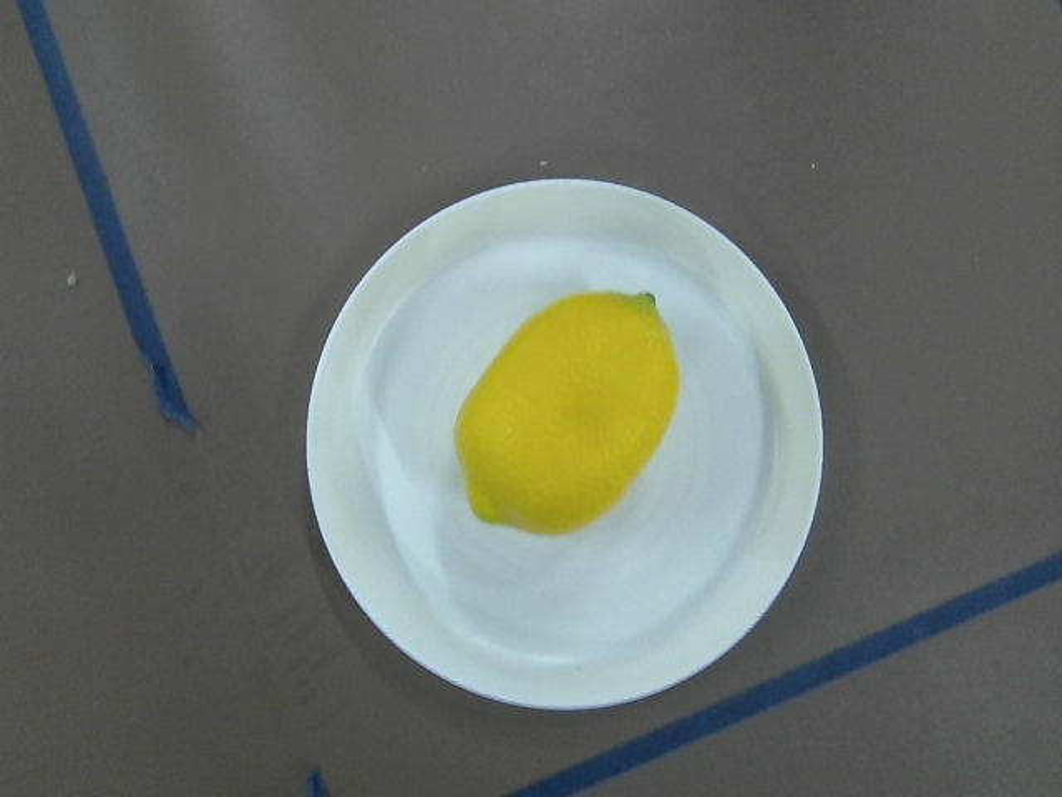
Judging by the image, how wide do you think the plate is?
=> Approx. 0.193m.
